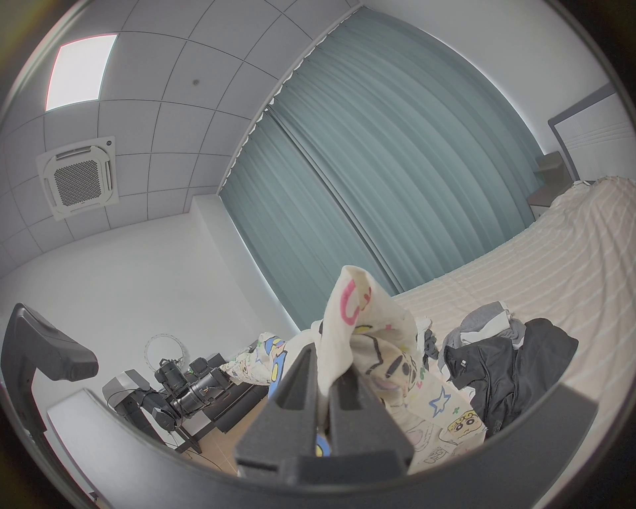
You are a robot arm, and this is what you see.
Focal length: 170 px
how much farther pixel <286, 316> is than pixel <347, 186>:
0.93 m
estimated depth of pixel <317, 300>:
2.07 m
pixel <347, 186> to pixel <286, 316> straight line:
1.93 m
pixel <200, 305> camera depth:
1.96 m
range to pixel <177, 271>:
1.96 m
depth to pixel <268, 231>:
2.19 m
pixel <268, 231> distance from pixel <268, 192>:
0.50 m
